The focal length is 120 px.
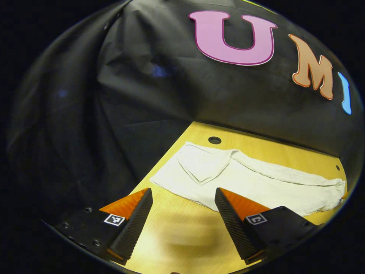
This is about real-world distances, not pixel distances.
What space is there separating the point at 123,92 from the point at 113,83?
0.160 feet

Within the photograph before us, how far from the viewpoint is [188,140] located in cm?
32.9

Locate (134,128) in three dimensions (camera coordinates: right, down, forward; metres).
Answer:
(-0.151, -0.032, 0.356)

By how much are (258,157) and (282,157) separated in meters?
0.093

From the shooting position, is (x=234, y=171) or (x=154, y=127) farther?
(x=154, y=127)

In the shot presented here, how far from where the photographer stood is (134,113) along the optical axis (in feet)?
1.096

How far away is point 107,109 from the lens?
317 millimetres

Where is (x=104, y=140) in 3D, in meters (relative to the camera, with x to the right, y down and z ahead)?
(-0.262, 0.012, 0.350)

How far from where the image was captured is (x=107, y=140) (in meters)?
0.354

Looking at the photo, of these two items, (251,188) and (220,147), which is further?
(220,147)

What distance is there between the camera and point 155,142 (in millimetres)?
375

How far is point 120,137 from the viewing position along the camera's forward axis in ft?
1.187

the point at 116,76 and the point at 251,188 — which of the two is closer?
the point at 251,188

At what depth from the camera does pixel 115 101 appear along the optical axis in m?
0.309

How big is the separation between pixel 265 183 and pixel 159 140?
320 mm

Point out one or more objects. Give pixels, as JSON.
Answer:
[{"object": "yellow wooden table", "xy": [177, 236]}]

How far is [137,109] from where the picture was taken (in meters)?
0.328

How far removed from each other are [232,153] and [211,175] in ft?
0.298
